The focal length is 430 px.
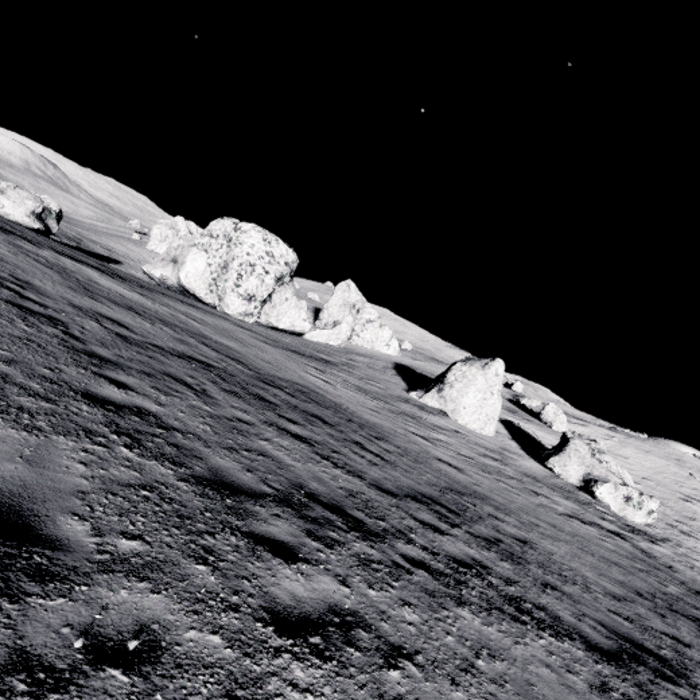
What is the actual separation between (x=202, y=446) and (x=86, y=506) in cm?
254

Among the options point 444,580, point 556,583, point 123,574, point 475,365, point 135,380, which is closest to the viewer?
point 123,574

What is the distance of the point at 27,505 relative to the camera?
3.28 meters

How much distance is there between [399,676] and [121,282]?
21.5 m

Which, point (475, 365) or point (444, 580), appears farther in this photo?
point (475, 365)

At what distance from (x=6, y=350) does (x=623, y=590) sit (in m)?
13.3

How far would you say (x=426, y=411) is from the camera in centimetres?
2547

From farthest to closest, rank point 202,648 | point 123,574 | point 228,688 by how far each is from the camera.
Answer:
1. point 123,574
2. point 202,648
3. point 228,688

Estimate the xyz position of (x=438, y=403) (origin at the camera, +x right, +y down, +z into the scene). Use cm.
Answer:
(568, 341, 2725)

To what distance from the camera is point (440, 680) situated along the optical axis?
365 centimetres

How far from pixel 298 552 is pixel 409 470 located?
7.31 m

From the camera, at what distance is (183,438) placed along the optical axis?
240 inches

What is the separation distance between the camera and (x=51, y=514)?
3307 millimetres

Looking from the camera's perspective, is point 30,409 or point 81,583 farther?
point 30,409

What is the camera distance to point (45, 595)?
2608mm

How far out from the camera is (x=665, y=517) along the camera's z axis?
82.6 ft

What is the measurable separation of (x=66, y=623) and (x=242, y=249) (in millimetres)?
32149

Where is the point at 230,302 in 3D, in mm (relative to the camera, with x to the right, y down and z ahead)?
(-8930, -3591, 32957)

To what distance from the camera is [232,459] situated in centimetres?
619

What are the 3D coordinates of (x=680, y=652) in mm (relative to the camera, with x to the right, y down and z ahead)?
(6224, 5685, 7883)

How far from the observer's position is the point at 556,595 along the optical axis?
24.5ft

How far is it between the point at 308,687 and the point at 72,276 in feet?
52.2

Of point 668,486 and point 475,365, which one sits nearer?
point 475,365
